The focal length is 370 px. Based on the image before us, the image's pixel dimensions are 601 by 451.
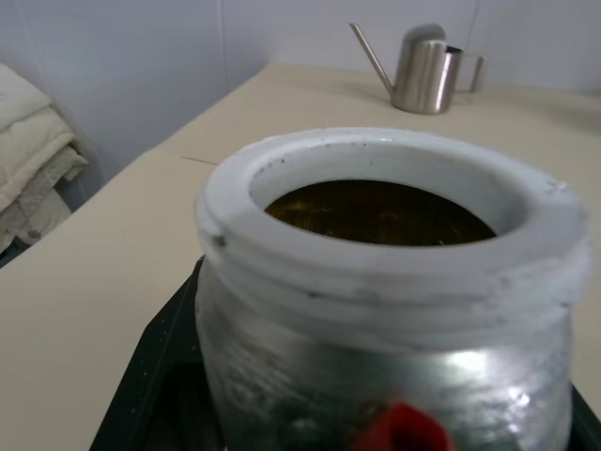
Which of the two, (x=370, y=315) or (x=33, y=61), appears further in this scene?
(x=33, y=61)

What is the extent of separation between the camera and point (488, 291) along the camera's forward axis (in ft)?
0.198

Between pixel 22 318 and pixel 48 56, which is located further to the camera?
pixel 48 56

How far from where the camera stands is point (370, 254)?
64 millimetres

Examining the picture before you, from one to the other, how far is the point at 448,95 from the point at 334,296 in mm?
474

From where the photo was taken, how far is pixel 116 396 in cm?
5.9

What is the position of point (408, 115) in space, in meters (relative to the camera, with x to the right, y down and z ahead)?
(0.135, -0.138, 0.463)

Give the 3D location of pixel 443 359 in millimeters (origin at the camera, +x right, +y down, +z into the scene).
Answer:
(23, 22, 60)

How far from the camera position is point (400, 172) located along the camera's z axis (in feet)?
0.238

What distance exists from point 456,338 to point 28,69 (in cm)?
102.4

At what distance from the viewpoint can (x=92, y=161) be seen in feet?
2.969

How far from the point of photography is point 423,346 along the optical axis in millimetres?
60

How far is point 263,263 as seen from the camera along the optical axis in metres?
0.065

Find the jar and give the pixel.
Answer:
(385, 311)

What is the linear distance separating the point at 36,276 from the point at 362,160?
0.207 metres

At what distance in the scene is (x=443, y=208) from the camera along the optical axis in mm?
73

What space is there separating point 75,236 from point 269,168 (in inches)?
8.51
